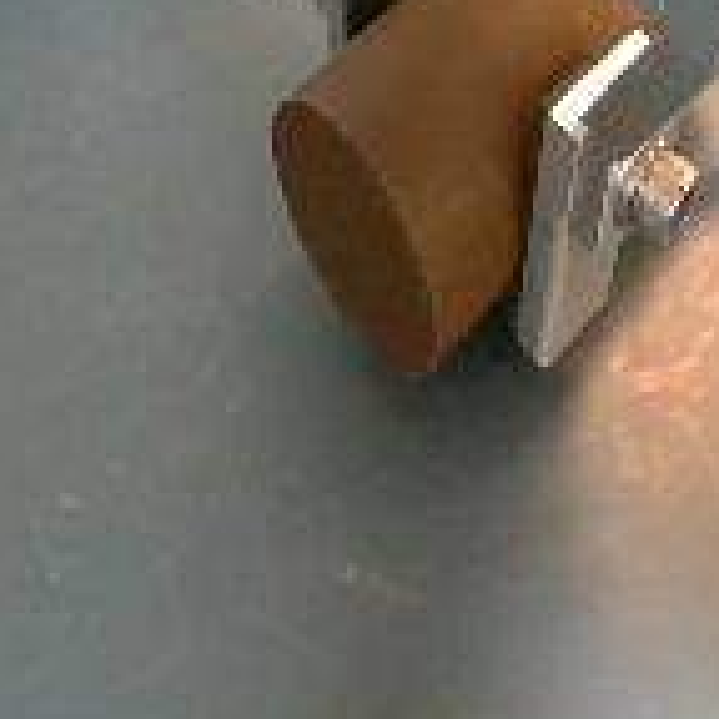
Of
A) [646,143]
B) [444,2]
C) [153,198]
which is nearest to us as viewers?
[646,143]

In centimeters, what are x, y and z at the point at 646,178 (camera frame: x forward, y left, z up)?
(11.2, -4.2, 2.0)

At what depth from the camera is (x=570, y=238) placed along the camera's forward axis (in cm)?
12.2

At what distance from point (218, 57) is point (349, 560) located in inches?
4.23

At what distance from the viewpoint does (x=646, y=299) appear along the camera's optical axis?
6.06 inches

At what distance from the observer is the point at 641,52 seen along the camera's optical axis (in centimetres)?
11.5

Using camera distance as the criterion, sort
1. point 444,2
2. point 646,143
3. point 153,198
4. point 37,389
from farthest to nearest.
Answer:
point 153,198 → point 37,389 → point 444,2 → point 646,143

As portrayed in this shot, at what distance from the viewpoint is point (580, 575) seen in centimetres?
13.0

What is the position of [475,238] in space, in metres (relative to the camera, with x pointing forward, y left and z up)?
(0.127, -0.019, 0.015)

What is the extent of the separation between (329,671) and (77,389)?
67 mm

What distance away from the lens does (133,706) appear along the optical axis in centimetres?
12.8

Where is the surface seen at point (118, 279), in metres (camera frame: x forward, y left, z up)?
(0.168, 0.050, 0.013)

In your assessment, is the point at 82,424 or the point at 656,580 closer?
the point at 656,580

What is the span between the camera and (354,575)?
5.28 inches

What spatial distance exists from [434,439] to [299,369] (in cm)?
2.9

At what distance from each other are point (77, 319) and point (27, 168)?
0.127 ft

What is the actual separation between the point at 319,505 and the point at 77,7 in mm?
131

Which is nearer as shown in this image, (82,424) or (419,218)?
(419,218)

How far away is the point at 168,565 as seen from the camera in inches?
5.43

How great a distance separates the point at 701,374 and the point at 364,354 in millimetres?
64

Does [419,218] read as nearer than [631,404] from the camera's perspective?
Yes

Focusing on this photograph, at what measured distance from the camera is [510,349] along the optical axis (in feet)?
0.497

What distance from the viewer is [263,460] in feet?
0.477
